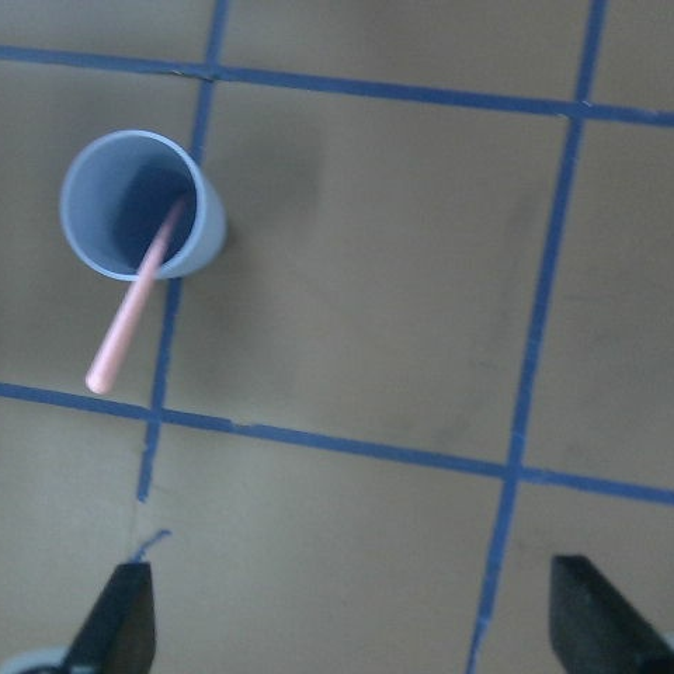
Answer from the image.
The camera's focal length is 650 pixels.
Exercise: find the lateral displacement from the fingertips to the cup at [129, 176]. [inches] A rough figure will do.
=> left: 4 inches
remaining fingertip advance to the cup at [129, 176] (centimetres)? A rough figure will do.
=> 25 centimetres
